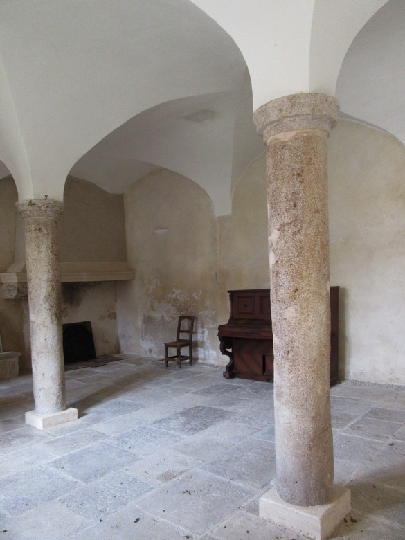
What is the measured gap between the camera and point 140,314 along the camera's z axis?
8.77m

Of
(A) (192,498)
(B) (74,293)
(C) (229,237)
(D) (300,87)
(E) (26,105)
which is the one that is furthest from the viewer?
(B) (74,293)

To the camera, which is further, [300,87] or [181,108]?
[181,108]

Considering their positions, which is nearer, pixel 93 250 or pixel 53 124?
pixel 53 124

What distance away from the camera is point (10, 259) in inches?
300

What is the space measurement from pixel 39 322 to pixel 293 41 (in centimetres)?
361

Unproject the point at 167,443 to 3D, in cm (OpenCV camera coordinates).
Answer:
(-32, 159, 382)

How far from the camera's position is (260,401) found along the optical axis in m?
4.98

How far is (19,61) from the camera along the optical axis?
3.92 m

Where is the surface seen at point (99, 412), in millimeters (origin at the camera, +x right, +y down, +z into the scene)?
(-1198, 1660, 4840)

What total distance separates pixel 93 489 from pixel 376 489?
1974 mm

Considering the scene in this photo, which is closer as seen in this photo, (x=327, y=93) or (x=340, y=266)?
(x=327, y=93)

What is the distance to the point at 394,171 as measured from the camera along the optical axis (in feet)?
17.7

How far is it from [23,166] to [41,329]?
1.78 m

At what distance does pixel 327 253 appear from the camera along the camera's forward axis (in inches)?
93.7

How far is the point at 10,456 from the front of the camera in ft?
12.1

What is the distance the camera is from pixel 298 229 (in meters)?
2.32

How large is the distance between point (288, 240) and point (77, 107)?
3.19 meters

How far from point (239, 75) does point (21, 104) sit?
7.64ft

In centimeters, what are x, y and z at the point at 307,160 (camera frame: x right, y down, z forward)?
(59, -61, 235)

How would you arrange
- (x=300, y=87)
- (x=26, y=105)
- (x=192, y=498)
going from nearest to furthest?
(x=300, y=87), (x=192, y=498), (x=26, y=105)

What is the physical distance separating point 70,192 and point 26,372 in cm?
349

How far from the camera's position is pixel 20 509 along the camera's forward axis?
280 centimetres
